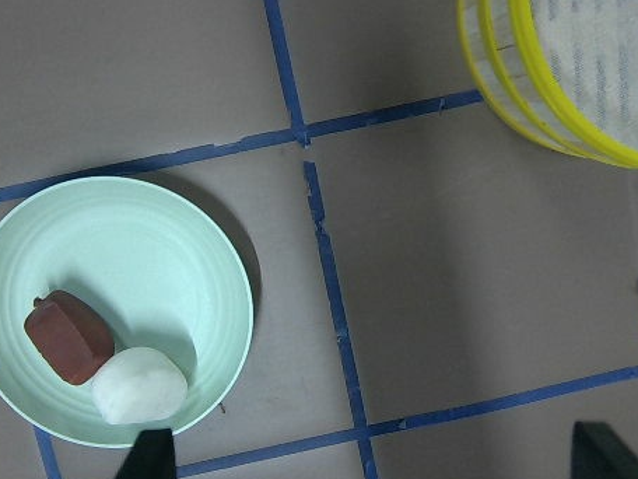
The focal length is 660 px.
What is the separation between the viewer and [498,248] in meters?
0.495

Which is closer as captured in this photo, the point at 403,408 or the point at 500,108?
the point at 500,108

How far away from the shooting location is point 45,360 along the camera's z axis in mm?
450

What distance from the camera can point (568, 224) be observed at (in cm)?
49.3

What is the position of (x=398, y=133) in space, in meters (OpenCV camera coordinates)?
(0.057, -0.077, 0.470)

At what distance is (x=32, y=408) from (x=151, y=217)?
0.161 meters

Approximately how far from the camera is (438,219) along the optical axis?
48.6 centimetres

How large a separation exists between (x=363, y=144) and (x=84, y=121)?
198 mm

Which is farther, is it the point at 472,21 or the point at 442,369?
the point at 442,369

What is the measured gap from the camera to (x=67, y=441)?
1.672 feet

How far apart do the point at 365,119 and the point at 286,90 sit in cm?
6.1

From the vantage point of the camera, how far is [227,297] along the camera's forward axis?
479 millimetres

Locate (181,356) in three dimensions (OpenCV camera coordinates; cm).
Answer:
(-10.2, 8.7, 49.2)

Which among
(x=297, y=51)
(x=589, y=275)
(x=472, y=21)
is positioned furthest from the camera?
(x=589, y=275)

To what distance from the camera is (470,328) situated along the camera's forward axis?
0.508 m

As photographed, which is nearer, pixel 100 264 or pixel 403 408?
pixel 100 264

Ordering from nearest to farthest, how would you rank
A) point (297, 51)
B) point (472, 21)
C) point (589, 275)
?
point (472, 21)
point (297, 51)
point (589, 275)

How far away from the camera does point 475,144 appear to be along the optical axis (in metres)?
0.474

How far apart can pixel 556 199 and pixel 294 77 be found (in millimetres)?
214

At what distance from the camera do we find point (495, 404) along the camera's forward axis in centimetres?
52.3

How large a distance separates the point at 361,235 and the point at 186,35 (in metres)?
0.189

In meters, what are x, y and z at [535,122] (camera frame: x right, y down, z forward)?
(0.134, -0.072, 0.401)

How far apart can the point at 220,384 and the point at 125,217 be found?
13.8 cm
